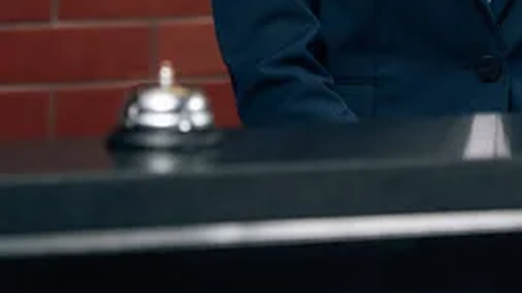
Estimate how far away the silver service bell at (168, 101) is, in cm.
218.5
